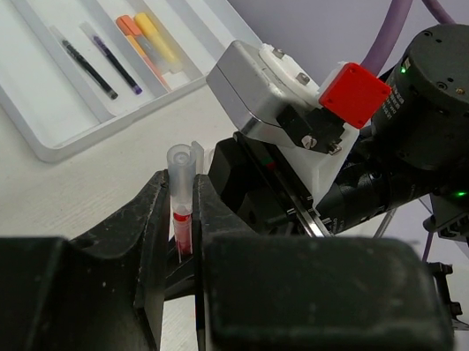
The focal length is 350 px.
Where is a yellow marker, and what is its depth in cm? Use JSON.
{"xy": [144, 24], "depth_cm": 57.2}
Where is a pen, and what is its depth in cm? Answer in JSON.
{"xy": [67, 46], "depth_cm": 49.8}
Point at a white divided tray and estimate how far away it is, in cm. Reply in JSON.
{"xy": [1, 15], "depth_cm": 48.0}
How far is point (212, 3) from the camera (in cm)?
69.8
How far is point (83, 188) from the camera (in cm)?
42.8
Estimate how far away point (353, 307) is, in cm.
3.0
